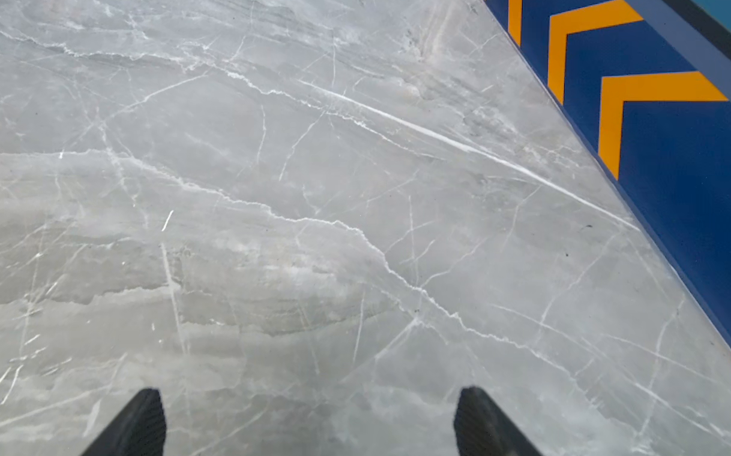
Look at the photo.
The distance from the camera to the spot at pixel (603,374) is 8.6 inches.
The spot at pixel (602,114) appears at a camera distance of 14.2 inches.
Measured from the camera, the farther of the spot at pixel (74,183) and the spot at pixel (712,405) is the spot at pixel (712,405).
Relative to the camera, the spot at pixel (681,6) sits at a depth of 11.5 inches.
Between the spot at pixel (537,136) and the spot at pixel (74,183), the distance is 11.5 inches.
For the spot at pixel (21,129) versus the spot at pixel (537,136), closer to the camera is the spot at pixel (21,129).
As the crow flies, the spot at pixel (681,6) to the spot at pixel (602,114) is 3.5 inches.
